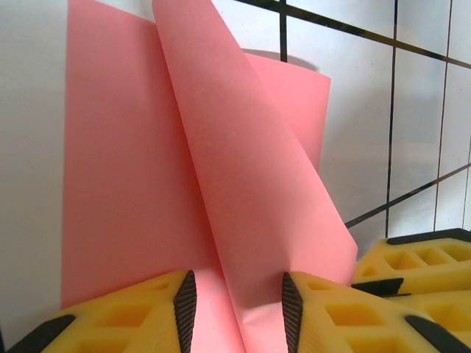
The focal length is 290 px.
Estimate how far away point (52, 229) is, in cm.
6.9
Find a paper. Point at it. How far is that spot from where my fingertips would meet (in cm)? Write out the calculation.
Where the fingertips would meet: pixel (238, 284), depth ≈ 9.4 cm
Paper: pixel (211, 194), depth ≈ 9.2 cm
Ahead = object depth - fingertip depth = 9.2 - 9.4 = -0.2 cm
Right of the fingertips ≈ -0.9 cm
Down from the fingertips ≈ -2.9 cm
Distance = sqrt(ahead^2 + right^2 + down^2) = sqrt((-0.2)^2 + (-0.9)^2 + (-2.9)^2) = 3.0 cm
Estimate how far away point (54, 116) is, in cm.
6.7
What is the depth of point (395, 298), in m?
0.099
